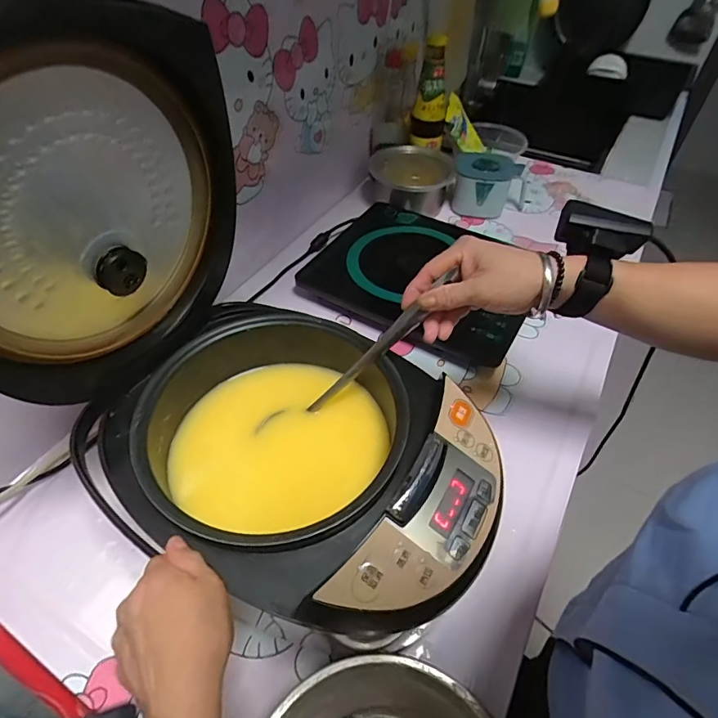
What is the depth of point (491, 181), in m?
0.865
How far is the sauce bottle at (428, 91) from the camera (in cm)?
87.2
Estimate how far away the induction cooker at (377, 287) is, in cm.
75.7
